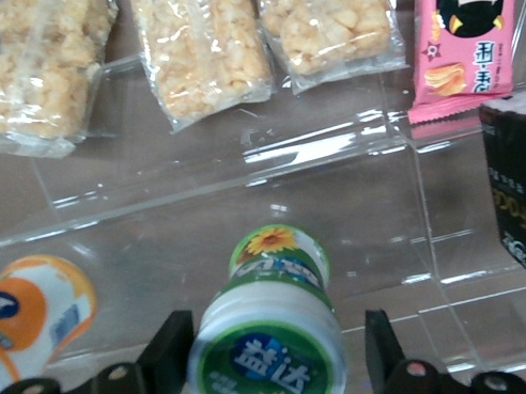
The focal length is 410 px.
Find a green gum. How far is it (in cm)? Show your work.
Pixel: (272, 347)
Edge pixels: (198, 331), (340, 331)
Size in the image = 340 - 198 = 142 px
True size ≈ 4.8 cm
Depth = focal length · true size / size in the image = 410 · 4.8 / 142 = 13.9 cm
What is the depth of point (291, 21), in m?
0.23
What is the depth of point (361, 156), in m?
0.29
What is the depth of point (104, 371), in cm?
10.3
